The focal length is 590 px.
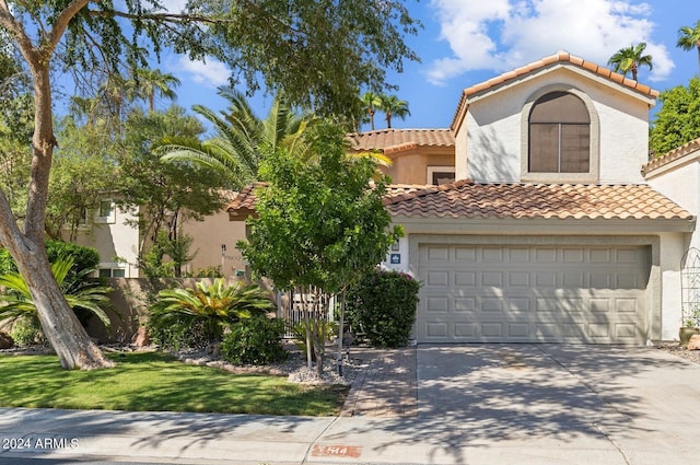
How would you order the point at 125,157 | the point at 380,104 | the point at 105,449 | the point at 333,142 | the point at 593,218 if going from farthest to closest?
the point at 380,104
the point at 125,157
the point at 593,218
the point at 333,142
the point at 105,449

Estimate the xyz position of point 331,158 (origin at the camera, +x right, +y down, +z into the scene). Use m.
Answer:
(-0.27, -1.12, 8.93)

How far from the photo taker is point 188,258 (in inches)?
1006

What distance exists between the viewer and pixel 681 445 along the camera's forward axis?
6191 mm

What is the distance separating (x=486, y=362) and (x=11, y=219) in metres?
8.60

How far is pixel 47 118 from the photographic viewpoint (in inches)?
420

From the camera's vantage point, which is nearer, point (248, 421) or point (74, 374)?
point (248, 421)

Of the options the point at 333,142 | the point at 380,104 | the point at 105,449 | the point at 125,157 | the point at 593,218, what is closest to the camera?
the point at 105,449

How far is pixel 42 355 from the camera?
11.9m

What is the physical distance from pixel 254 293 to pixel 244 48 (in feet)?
16.3

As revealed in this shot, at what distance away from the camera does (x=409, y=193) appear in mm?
14219

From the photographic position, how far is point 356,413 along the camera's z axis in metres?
7.51

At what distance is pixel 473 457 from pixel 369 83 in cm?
792

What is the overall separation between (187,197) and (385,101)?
2411 cm

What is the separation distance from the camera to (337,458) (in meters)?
5.89

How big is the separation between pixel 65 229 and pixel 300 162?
17593 millimetres

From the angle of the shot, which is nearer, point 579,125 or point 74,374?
point 74,374

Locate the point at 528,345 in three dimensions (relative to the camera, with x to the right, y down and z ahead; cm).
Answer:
(391, 246, 1299)

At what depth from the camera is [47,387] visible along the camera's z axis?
8703mm

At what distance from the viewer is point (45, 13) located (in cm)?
1140

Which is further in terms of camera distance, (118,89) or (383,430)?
(118,89)

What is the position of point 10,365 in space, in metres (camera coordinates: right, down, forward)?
(-6.03, 2.37, 10.57)

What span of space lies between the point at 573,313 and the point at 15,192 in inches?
680
